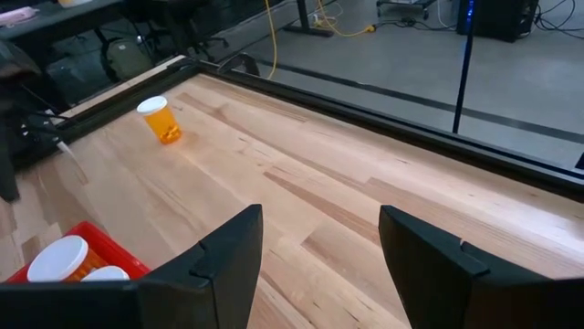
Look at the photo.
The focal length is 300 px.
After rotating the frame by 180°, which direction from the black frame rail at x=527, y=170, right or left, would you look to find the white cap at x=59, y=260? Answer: Right
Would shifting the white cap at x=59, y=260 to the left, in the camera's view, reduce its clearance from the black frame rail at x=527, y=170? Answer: No
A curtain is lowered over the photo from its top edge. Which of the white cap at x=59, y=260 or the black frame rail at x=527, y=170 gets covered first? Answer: The black frame rail
